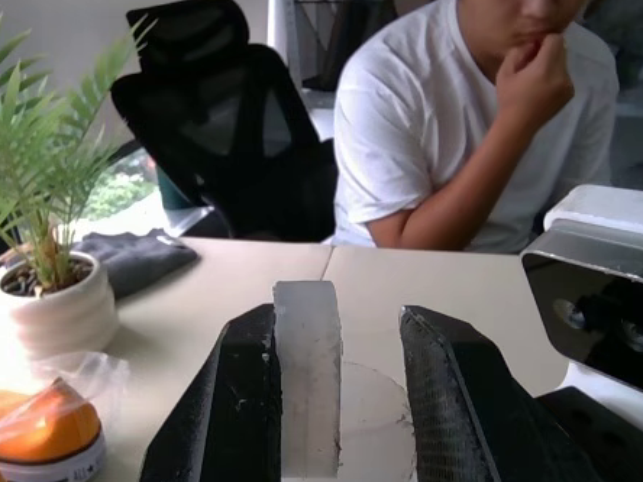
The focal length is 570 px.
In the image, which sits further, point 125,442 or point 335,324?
point 125,442

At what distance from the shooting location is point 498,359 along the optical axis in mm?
87

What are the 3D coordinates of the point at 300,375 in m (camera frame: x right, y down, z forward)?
(-0.003, 0.022, 0.092)

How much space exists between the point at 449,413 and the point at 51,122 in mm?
412

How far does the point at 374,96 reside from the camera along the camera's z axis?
848mm

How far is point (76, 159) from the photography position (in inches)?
17.03

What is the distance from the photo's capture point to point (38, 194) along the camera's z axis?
424 millimetres

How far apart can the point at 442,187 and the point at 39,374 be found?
662mm

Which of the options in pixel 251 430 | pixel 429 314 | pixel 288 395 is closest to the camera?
pixel 251 430

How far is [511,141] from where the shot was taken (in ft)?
2.594

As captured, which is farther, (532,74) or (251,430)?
(532,74)

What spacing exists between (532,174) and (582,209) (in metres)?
0.838

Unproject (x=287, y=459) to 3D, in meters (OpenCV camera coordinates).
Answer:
(-0.006, 0.037, 0.093)

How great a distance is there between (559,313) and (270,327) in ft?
0.299

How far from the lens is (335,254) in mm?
682

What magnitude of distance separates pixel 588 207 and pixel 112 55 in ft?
1.214

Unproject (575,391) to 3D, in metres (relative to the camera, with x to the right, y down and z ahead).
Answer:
(0.070, 0.042, 0.158)

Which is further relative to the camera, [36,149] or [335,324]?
[36,149]

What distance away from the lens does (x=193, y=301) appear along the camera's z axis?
0.581m

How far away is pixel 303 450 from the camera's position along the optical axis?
0.093 m

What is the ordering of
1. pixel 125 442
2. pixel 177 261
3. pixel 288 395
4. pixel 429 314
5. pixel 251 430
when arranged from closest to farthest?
pixel 251 430 → pixel 288 395 → pixel 429 314 → pixel 125 442 → pixel 177 261

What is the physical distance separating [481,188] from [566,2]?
0.250 m

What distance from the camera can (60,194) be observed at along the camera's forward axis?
0.433 m
